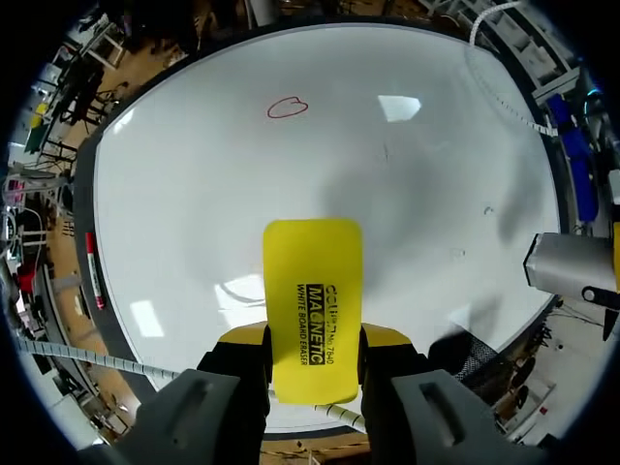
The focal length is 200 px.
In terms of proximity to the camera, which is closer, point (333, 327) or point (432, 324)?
point (333, 327)

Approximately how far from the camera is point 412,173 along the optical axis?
190 mm

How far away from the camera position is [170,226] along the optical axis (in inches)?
7.65

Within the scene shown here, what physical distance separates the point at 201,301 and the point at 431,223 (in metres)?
0.27

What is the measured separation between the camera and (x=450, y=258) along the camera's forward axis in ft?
0.64

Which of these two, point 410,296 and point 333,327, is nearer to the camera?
point 333,327

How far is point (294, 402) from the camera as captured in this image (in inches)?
3.41

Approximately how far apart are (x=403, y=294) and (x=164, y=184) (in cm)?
30.3

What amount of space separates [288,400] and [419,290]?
173 mm

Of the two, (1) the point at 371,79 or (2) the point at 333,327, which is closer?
(2) the point at 333,327

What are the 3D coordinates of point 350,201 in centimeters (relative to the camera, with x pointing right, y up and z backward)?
(3.4, 3.5, -19.2)

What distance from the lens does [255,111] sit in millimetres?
188

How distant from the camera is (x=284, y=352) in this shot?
0.287 feet

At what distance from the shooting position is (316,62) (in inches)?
7.22

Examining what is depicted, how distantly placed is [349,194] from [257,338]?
0.15 meters

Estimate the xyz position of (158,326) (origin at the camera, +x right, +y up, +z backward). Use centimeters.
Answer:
(-21.7, -12.4, -20.0)

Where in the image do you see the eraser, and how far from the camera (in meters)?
[314, 306], 0.089 meters

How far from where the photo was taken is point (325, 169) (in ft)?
0.62
